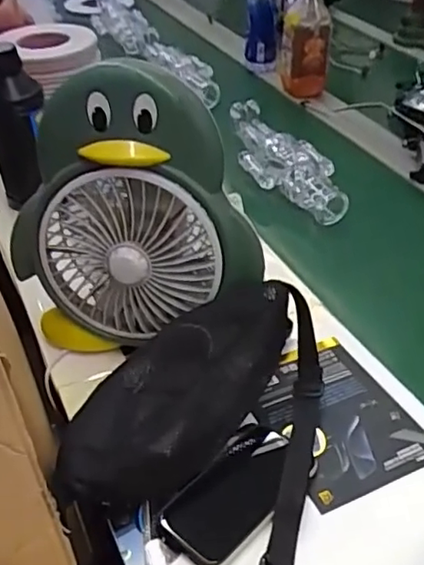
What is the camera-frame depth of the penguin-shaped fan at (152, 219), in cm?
61.0
